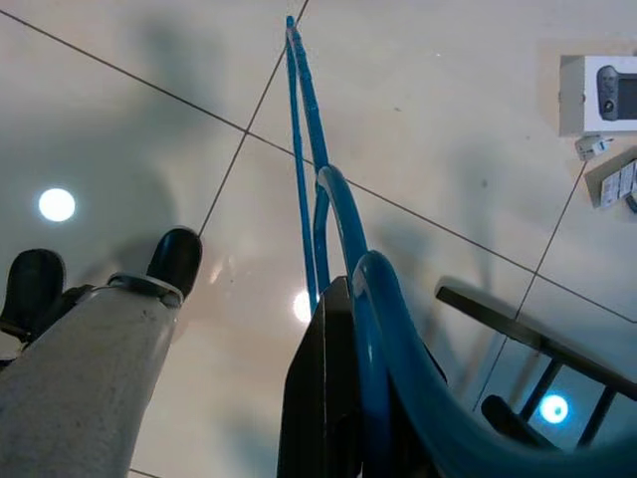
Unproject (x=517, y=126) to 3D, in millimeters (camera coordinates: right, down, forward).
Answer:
(364, -189, 725)

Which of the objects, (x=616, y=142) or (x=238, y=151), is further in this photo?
(x=616, y=142)

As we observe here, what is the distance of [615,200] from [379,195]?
0.460m

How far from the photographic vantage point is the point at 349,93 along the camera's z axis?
667 mm

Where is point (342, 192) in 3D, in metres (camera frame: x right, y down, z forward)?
(0.007, -0.010, 0.103)

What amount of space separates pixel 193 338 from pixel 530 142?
68.6cm

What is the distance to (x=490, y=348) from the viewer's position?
75.1 centimetres

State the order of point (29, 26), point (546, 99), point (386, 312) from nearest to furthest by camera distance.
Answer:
point (386, 312) → point (29, 26) → point (546, 99)

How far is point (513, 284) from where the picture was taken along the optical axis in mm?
753

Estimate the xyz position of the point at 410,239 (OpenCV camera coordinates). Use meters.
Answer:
(0.166, 0.014, 0.707)

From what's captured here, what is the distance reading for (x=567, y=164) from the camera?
74.9 centimetres

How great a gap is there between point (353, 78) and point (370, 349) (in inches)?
25.96

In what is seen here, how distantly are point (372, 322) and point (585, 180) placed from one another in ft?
2.813

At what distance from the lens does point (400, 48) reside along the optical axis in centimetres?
67.5

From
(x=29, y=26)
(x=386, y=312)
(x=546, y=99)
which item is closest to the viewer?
(x=386, y=312)

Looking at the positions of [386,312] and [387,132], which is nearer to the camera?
[386,312]

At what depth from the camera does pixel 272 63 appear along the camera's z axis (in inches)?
25.35

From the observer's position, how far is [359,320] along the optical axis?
2.91 inches

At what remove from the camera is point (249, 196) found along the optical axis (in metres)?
0.654

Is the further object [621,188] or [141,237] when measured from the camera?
[621,188]

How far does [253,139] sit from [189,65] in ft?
0.485

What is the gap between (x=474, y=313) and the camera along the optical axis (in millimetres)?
689

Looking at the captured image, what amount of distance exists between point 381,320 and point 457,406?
17 millimetres
